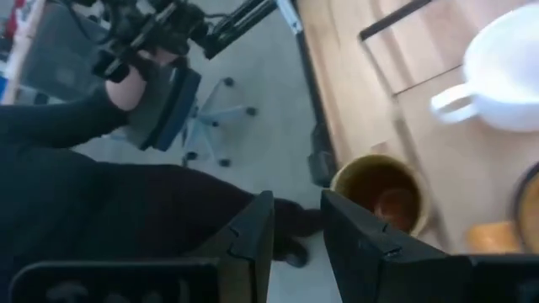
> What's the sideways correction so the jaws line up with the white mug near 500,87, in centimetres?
Right by 18.2 centimetres
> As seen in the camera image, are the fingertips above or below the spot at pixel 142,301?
Above
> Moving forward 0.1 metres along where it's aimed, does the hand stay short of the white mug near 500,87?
Yes
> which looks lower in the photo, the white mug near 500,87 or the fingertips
The fingertips
